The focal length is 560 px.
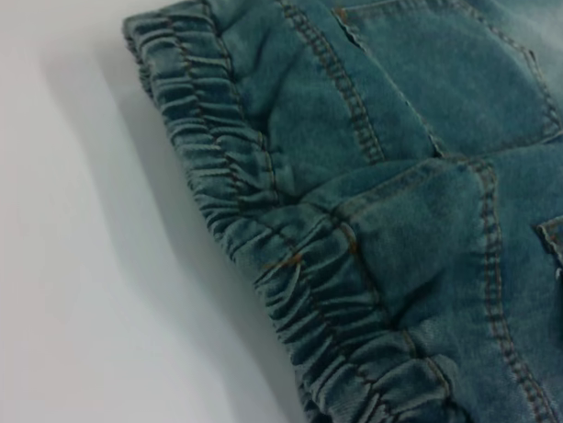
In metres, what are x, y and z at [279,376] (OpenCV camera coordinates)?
(-0.001, 0.066, 0.223)

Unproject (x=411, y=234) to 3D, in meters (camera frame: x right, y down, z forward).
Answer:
(0.054, 0.009, 0.233)

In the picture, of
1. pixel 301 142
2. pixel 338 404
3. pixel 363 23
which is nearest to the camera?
pixel 338 404

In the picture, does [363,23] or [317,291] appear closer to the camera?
[317,291]

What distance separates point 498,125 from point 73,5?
0.231m

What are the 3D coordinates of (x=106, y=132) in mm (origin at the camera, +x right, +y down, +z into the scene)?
(-78, -35, 248)

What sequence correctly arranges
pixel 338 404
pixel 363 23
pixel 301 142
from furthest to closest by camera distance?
pixel 363 23 > pixel 301 142 > pixel 338 404

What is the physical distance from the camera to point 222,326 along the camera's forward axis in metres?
0.225

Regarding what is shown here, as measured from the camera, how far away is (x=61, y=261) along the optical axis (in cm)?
21.6

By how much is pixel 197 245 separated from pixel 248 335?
1.71 inches

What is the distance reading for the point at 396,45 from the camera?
317mm

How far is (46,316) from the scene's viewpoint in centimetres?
20.4

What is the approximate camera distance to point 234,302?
0.758 feet

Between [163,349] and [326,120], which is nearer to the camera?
[163,349]

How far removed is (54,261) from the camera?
0.705ft

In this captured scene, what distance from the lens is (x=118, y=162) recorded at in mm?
243

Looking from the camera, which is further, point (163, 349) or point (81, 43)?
point (81, 43)

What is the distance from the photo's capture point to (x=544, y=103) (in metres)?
0.336

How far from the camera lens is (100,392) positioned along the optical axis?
7.74 inches

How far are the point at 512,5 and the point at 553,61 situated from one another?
0.163ft

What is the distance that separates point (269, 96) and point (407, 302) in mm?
113

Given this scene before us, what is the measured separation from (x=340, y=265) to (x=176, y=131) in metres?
0.090

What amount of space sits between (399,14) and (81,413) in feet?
0.877
